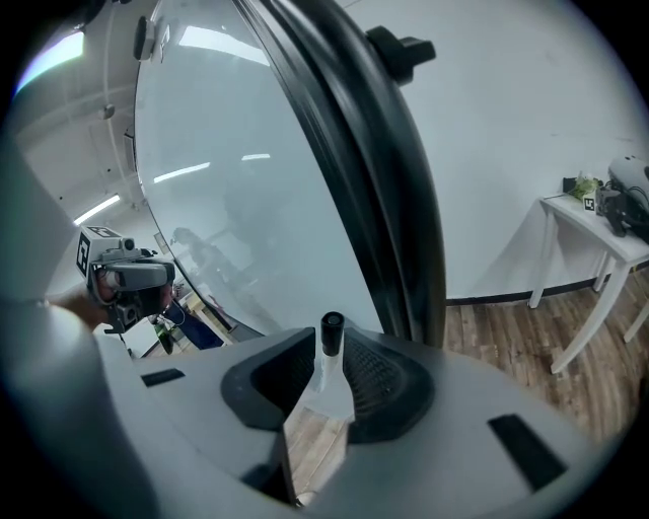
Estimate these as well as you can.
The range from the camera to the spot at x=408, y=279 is 6.3 centimetres.
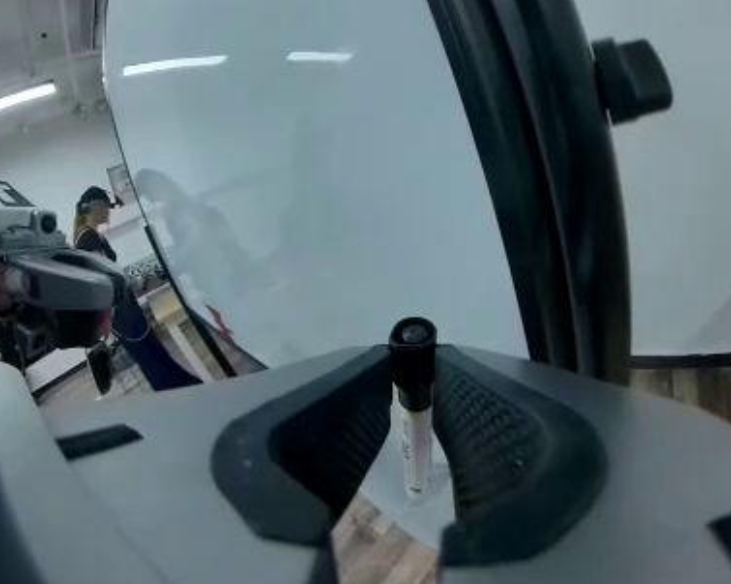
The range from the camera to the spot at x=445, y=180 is 10.2 centimetres.
